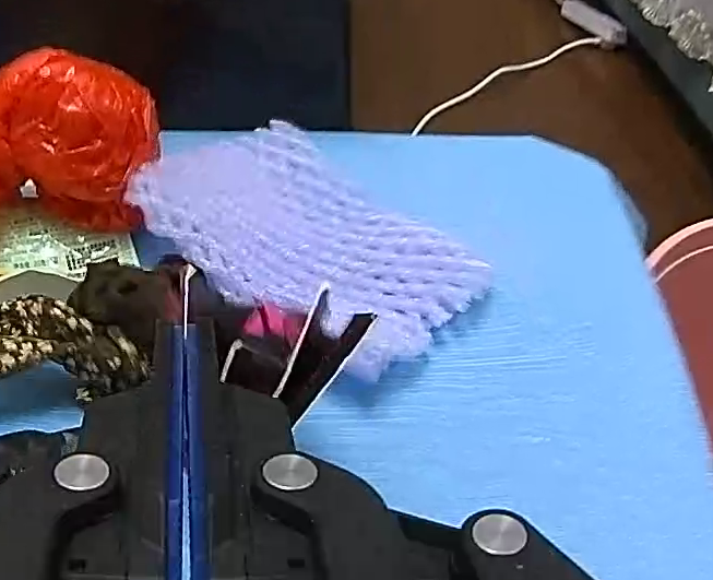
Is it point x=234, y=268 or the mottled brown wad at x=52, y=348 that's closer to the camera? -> The mottled brown wad at x=52, y=348.
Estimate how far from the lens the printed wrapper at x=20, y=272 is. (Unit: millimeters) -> Approximately 237 millimeters.
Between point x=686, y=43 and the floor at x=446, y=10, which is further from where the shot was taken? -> The floor at x=446, y=10.
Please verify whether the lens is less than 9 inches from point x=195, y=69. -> No.
